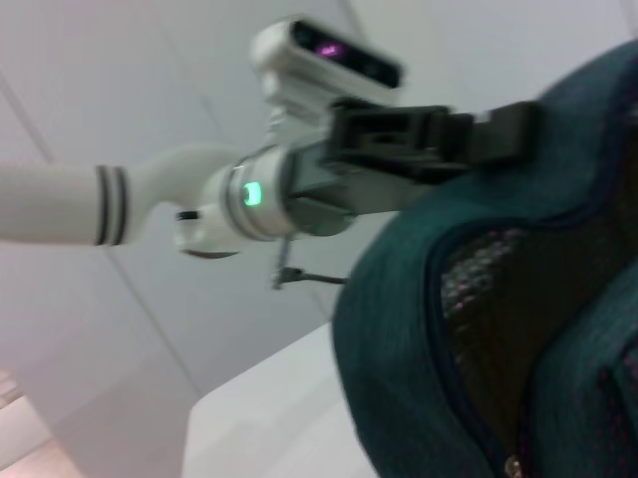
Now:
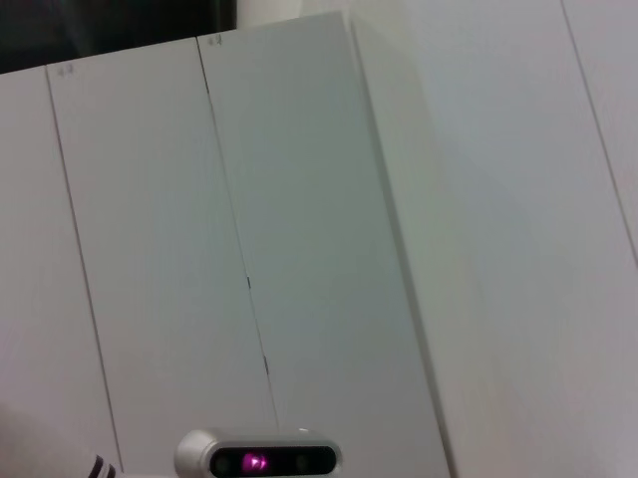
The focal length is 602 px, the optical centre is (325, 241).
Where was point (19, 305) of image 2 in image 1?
out of view
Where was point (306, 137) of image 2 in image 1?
out of view
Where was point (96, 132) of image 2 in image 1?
out of view
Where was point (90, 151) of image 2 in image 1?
out of view
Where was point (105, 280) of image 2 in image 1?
[57, 137]
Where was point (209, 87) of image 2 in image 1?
out of view
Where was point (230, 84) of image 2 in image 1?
out of view
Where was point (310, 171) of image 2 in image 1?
out of view
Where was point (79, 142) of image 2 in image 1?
out of view
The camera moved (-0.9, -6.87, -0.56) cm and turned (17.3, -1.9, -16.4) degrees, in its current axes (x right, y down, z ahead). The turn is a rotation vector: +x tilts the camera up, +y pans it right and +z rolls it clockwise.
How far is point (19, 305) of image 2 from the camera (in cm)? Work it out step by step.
Match in image 1: out of view, so can't triangulate
Depth by eye ≈ 153.2 cm
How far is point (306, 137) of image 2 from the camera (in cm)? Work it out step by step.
Match in image 1: out of view, so can't triangulate
Depth by eye ≈ 163.7 cm
